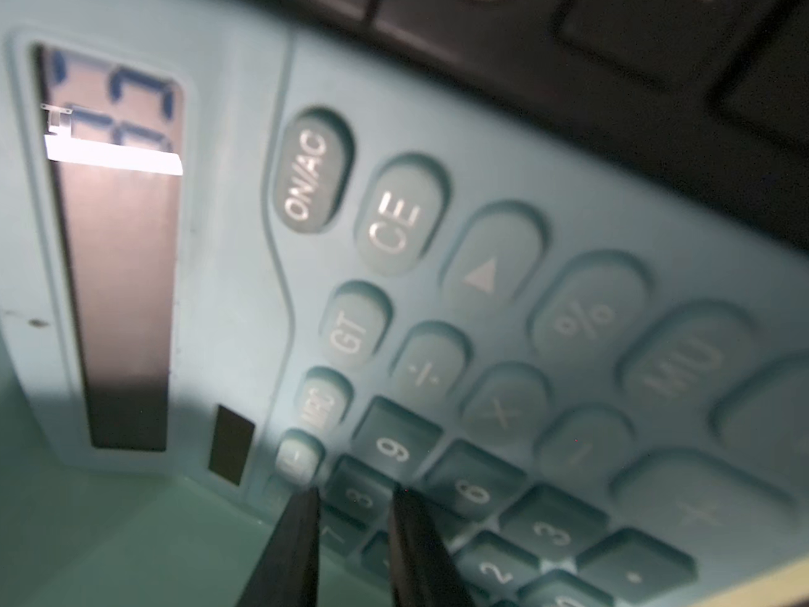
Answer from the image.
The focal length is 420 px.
The black calculator at (743, 27) is how far from the camera?
(A) 16 millimeters
(B) 46 millimeters
(C) 22 millimeters
(D) 32 millimeters
Answer:
B
Sideways adjustment for the blue calculator at (424, 310)?
Answer:
10 millimeters to the right
Is the black calculator at (743, 27) left or right of the robot hand?
(A) left
(B) right
Answer:
B
Tell me the up/down offset of the black calculator at (743, 27) relative to the end effector's line of sight in the wrist image.
(A) 90 millimeters down
(B) 90 millimeters up
Answer:
B
Please report the distance between the lens and the blue calculator at (424, 310).
(A) 68 millimeters
(B) 46 millimeters
Answer:
A
